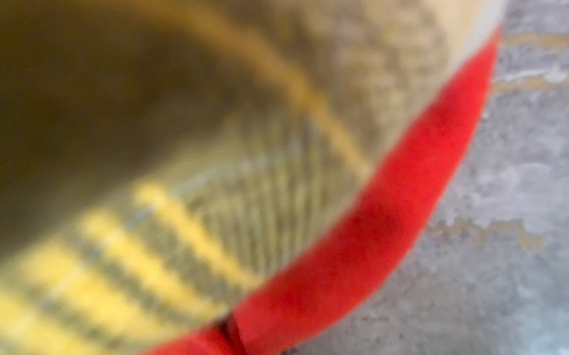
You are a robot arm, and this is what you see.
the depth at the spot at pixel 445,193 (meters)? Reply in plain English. The distance from the camera to the spot at pixel 445,193 is 0.083 m.
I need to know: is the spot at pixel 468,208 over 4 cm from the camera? Yes
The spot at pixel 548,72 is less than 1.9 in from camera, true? No
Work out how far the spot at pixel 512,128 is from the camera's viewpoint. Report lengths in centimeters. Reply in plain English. The spot at pixel 512,128 appears at a camera distance of 7.9 cm.
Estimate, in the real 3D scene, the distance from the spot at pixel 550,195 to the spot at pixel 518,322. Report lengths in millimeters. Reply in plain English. Straight-line distance, the spot at pixel 550,195 to the spot at pixel 518,322: 28 mm.
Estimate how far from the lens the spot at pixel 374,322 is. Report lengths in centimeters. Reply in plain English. Relative to the camera, the spot at pixel 374,322 sits at a depth of 8.8 cm.
